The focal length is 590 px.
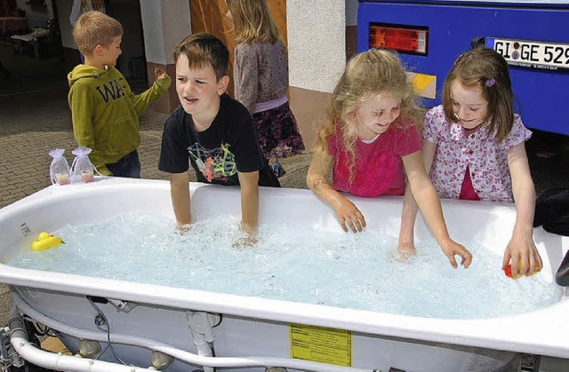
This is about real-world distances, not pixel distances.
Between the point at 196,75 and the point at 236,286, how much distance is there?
89 centimetres

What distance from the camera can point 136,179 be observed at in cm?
296

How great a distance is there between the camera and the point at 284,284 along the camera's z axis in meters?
2.43

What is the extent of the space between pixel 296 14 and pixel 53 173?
9.11ft

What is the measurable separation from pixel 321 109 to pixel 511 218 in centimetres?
280

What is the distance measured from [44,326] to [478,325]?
1694 mm

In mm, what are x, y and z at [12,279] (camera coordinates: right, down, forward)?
(-932, 319, 2008)

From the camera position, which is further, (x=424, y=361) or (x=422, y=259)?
(x=422, y=259)

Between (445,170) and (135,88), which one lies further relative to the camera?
(135,88)

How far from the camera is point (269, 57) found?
346 centimetres

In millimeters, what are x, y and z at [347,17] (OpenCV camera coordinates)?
(489, -1319, 4582)

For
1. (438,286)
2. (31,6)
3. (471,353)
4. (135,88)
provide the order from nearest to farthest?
(471,353) → (438,286) → (135,88) → (31,6)

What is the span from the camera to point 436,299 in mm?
2232

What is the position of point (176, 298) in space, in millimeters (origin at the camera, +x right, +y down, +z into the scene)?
(-334, 349, 1814)

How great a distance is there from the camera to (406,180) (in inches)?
99.3

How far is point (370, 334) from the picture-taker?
5.66 feet

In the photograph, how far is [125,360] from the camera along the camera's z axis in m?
2.30

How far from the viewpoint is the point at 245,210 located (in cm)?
265

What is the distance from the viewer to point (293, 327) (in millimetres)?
1860

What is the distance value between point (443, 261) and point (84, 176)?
1773 millimetres

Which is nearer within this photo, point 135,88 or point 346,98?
point 346,98

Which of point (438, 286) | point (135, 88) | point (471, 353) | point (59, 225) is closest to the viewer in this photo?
point (471, 353)

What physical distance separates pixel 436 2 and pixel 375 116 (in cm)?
119
